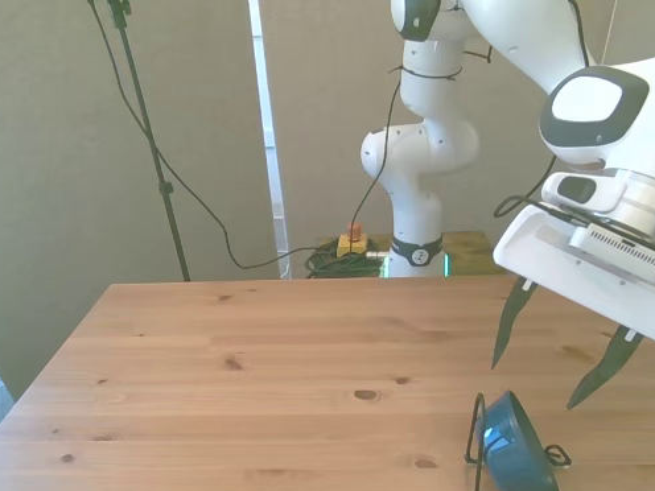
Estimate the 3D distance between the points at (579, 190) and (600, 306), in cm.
11.3
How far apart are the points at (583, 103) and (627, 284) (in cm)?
18.0
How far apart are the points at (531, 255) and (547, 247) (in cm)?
1.6
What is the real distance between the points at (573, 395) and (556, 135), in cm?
26.5
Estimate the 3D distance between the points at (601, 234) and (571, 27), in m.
0.313
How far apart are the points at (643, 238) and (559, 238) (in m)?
0.072
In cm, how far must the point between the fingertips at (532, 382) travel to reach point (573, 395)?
4.1
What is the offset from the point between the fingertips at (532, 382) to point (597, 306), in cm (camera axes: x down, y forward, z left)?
-7.8, -3.9, -4.8
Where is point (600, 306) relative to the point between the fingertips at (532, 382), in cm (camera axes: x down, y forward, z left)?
-7.8, -4.0, -5.0
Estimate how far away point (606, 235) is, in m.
0.481
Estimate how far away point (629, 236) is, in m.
0.473
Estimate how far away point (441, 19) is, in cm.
76.7
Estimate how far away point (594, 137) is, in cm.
49.2
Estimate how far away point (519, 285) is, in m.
0.524
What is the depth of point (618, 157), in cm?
48.2
